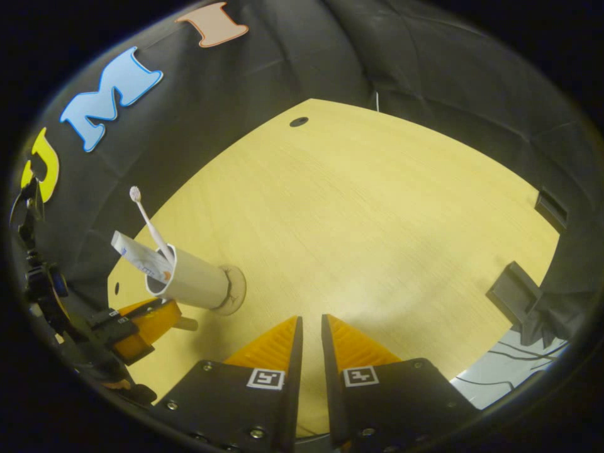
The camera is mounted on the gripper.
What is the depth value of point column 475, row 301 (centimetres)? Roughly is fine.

15 cm

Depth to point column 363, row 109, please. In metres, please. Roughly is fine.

0.43 m

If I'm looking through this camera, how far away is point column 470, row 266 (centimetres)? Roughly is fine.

17 cm

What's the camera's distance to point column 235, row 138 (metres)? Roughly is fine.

0.58 m

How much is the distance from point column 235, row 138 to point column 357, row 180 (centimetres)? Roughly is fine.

48 cm

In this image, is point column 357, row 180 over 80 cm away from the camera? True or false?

false

